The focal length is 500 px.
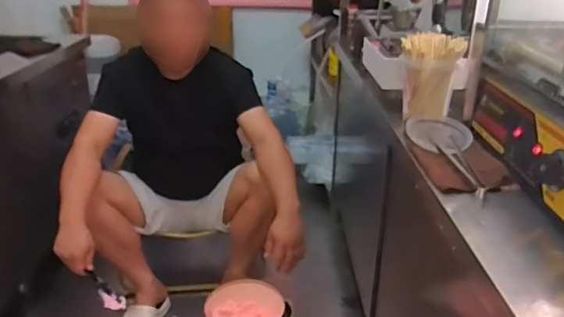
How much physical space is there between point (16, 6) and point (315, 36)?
1.258 meters

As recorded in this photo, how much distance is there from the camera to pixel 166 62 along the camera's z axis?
1.455 m

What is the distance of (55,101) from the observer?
1.595 meters

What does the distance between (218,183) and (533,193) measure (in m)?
1.087

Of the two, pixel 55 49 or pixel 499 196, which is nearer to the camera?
pixel 499 196

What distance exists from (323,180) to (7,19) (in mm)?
1470

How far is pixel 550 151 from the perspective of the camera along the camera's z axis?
27.50 inches

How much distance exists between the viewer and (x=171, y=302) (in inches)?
64.43

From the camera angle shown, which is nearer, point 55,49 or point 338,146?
point 55,49

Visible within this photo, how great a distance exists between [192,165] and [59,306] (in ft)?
2.116

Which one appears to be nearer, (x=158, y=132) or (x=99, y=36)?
(x=158, y=132)

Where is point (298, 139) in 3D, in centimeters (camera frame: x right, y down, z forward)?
(7.2, -8.6, 224.3)

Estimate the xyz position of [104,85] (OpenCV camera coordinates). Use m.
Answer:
(-0.534, -0.219, 1.501)

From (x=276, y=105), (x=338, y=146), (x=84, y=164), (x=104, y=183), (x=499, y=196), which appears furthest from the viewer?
(x=276, y=105)

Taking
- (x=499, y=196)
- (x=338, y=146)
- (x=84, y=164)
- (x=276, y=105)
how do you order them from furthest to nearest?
(x=276, y=105)
(x=338, y=146)
(x=84, y=164)
(x=499, y=196)

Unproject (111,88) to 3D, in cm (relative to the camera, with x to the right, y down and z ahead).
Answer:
(-51.3, -21.0, 150.2)

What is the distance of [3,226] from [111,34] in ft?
3.416

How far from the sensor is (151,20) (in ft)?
4.605

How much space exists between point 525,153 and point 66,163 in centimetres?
111.8

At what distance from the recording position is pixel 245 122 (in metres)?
1.472

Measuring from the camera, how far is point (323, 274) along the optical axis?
189.5 cm

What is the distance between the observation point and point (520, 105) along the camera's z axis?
2.599ft

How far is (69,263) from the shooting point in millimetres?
1268
